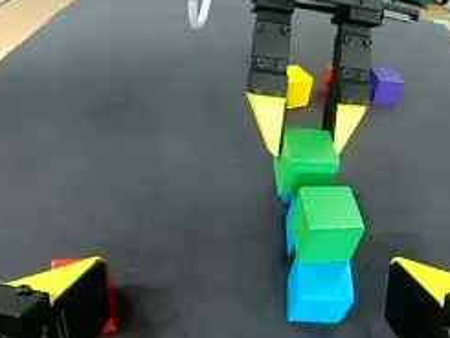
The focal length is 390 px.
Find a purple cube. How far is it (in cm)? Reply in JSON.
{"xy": [386, 78], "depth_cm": 39.4}
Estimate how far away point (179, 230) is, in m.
0.24
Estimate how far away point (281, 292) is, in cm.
21.2
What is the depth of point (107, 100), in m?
0.34
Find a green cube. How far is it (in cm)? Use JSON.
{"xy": [329, 225], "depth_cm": 18.3}
